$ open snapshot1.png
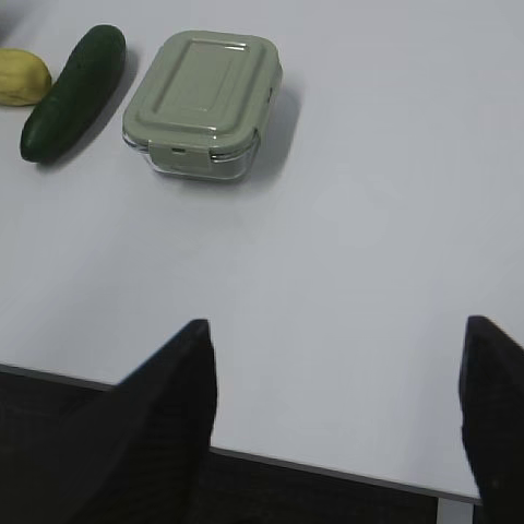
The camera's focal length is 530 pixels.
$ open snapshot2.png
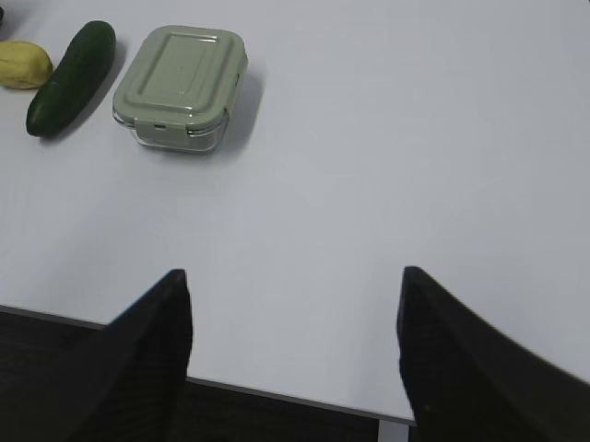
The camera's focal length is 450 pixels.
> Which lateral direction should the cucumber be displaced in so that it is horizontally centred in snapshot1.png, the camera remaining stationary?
right
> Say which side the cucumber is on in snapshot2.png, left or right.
left
